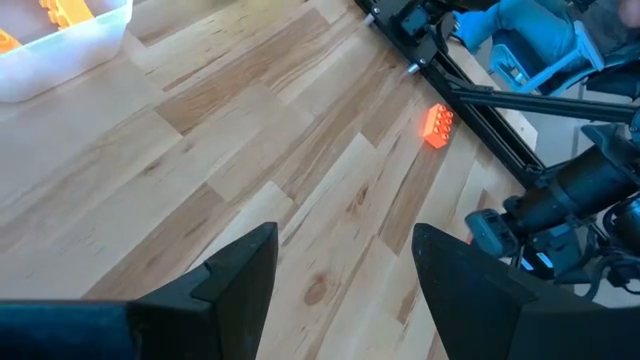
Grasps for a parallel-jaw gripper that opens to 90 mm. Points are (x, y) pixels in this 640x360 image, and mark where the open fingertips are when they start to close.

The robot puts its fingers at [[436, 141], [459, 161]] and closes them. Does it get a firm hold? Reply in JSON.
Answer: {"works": false, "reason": "finger_hits_object"}

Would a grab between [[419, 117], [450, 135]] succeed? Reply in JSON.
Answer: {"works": true}

